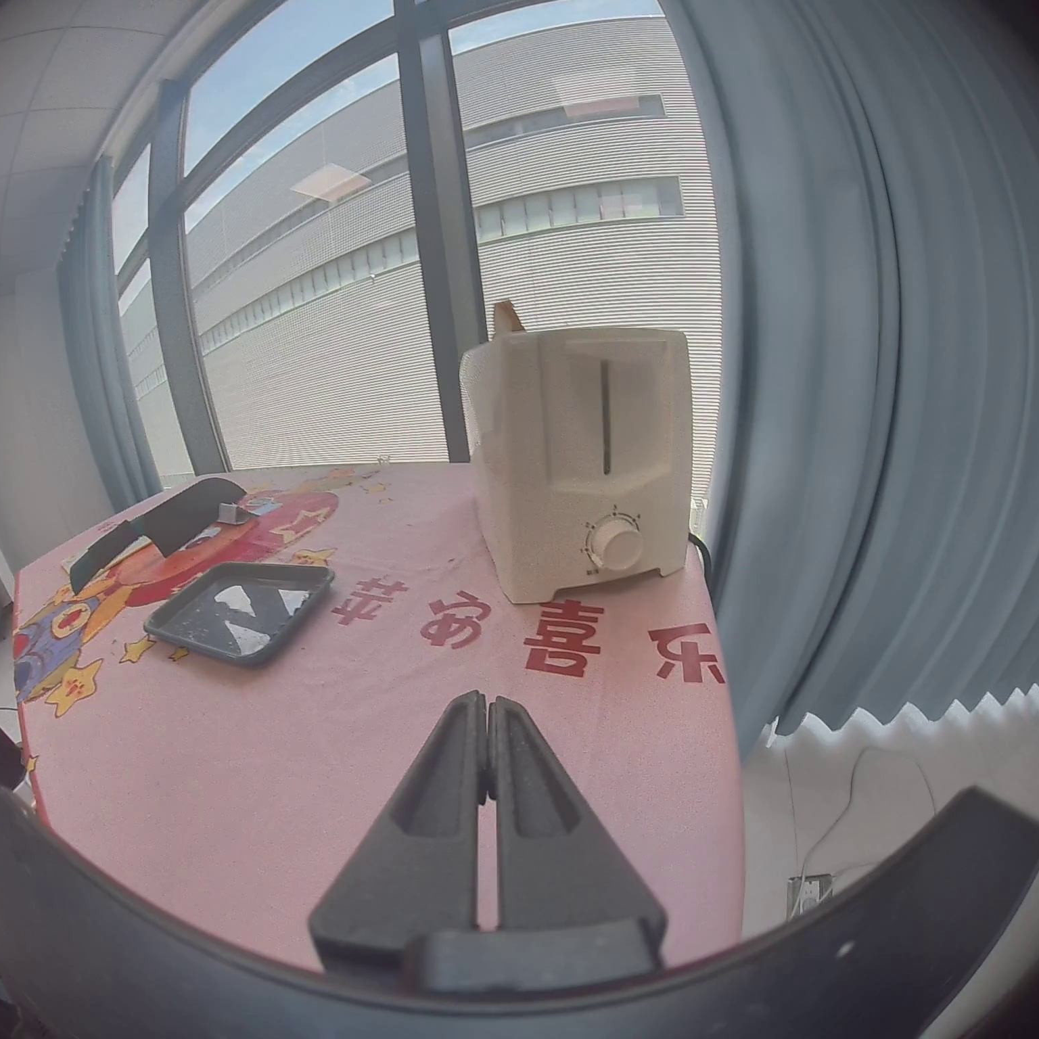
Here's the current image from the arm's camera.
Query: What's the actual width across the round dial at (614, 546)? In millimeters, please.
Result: 33 millimeters
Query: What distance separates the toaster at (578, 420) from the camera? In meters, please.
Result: 0.183 meters
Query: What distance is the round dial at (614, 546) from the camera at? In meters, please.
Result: 0.197 meters
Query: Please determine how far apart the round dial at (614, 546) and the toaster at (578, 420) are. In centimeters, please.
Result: 7.5 centimeters
